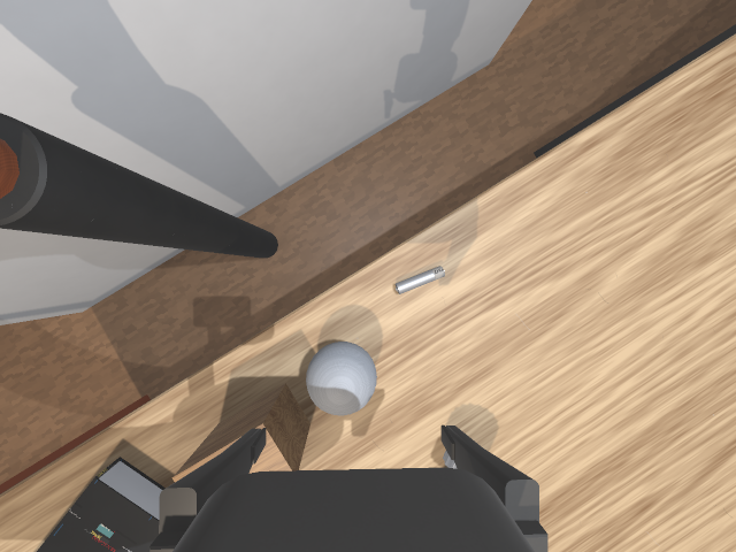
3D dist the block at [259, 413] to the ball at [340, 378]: 7.0 centimetres.
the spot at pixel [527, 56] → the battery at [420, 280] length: 116.6 centimetres.
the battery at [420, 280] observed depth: 26.0 centimetres.
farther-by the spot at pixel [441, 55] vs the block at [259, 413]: 53.0 centimetres.
